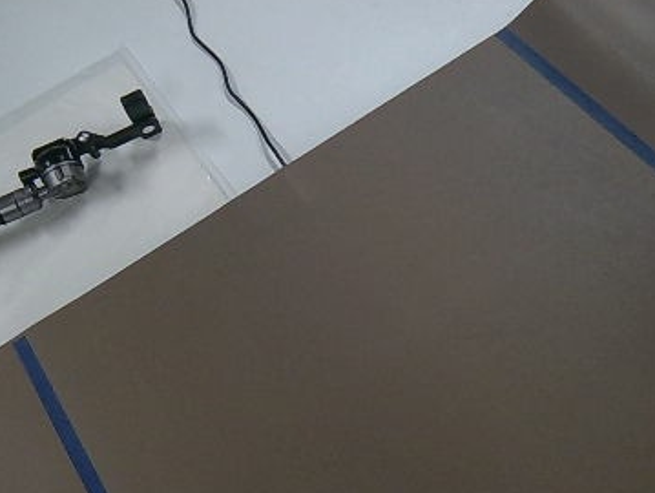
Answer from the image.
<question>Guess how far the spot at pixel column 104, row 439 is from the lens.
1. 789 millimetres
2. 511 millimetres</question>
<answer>2. 511 millimetres</answer>
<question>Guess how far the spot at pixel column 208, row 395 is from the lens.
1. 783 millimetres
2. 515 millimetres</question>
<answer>2. 515 millimetres</answer>
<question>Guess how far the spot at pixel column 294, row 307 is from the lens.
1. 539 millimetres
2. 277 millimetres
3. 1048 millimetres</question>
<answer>1. 539 millimetres</answer>
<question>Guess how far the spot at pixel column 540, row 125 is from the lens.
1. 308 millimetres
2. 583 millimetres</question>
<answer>2. 583 millimetres</answer>
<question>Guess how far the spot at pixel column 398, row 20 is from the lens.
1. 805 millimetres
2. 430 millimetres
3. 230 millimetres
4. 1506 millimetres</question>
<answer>1. 805 millimetres</answer>
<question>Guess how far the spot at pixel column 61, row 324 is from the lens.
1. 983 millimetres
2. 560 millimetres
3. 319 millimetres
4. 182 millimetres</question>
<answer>2. 560 millimetres</answer>
